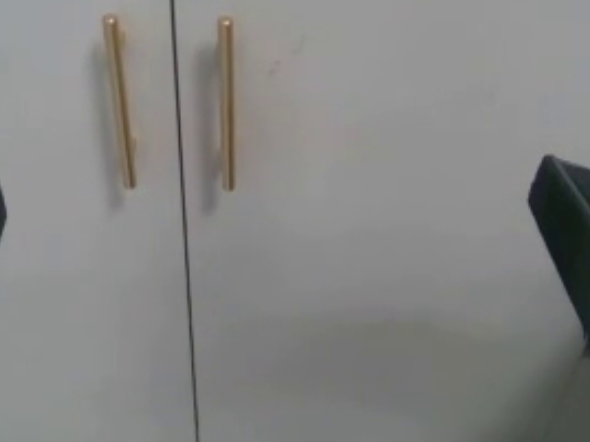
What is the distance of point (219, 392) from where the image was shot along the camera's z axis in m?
0.793

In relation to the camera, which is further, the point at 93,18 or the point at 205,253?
the point at 205,253

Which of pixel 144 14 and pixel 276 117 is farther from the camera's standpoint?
pixel 276 117

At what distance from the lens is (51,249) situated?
2.122 feet

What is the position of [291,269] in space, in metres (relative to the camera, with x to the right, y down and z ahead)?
(-0.006, 0.046, 0.678)

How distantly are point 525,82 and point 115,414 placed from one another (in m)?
0.559

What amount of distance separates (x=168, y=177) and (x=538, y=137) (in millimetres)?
301

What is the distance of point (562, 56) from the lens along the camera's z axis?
0.552m

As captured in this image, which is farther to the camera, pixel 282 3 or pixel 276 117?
pixel 276 117

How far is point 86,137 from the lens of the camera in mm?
571

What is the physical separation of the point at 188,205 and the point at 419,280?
23.1 centimetres

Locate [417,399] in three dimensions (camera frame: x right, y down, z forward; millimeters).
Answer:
(131, 197, 815)

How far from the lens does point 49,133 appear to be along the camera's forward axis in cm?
56.7

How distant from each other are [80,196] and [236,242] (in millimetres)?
145

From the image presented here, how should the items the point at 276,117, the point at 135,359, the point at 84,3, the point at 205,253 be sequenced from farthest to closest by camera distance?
1. the point at 135,359
2. the point at 205,253
3. the point at 276,117
4. the point at 84,3

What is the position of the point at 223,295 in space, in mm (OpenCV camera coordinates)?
(-71, 73, 696)

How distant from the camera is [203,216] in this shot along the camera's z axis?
0.631 metres

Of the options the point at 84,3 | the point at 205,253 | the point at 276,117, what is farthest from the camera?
the point at 205,253

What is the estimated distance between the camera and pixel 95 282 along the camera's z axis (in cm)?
67.7

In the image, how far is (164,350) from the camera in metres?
0.745

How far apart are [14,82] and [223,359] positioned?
36.4cm

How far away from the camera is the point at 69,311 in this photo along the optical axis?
0.699 metres

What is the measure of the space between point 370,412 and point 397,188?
1.045 feet
